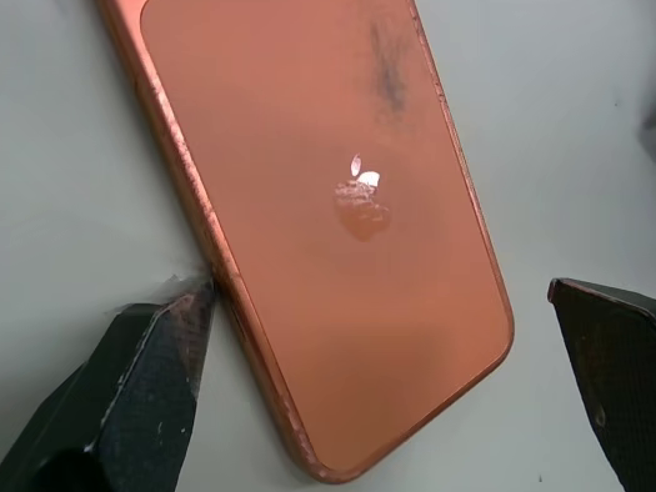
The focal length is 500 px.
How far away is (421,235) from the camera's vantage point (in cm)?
11.8

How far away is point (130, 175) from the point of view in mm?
92

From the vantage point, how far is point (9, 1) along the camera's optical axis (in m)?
0.085

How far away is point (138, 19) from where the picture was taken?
8.5 centimetres

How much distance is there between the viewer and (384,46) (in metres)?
0.115

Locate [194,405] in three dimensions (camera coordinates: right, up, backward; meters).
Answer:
(-0.022, -0.027, -0.081)

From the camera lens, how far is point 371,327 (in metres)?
0.108

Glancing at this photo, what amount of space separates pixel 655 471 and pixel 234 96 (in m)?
0.093

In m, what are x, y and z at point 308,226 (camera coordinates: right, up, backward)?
(-0.004, 0.004, -0.102)

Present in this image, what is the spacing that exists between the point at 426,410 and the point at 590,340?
4.2 centimetres

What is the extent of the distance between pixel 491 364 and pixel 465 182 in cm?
4.7

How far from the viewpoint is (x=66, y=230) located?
8.8 centimetres

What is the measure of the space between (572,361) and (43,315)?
0.322ft

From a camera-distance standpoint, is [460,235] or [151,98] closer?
[151,98]

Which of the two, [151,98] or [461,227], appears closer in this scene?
[151,98]

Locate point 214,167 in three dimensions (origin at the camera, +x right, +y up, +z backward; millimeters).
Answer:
(-21, 14, -92)

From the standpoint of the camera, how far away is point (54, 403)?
6.0cm

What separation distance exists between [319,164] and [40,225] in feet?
0.177

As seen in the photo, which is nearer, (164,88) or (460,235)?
(164,88)

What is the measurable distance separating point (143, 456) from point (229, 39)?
7.4 cm

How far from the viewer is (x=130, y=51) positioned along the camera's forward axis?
8.5 cm
